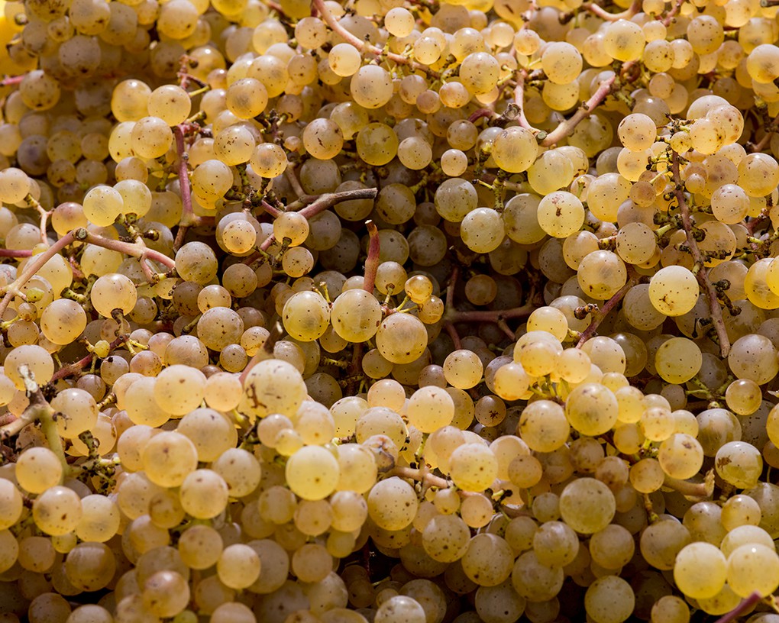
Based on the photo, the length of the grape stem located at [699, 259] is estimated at 5.5 cm.
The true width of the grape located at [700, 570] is 1.3 cm.
